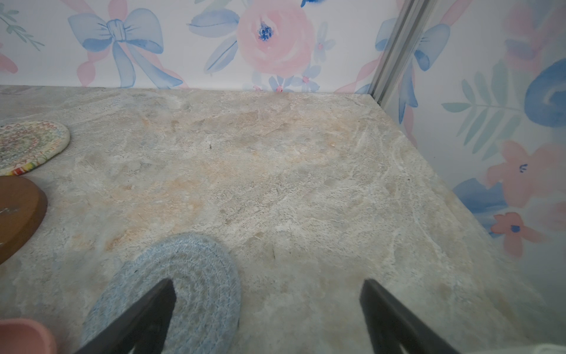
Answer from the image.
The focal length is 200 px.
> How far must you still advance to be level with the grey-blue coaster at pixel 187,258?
6.3 centimeters
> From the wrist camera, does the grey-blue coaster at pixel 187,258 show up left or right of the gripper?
Left
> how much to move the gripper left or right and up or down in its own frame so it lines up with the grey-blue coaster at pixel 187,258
Left: 7.4 centimeters / down: 5.0 centimeters
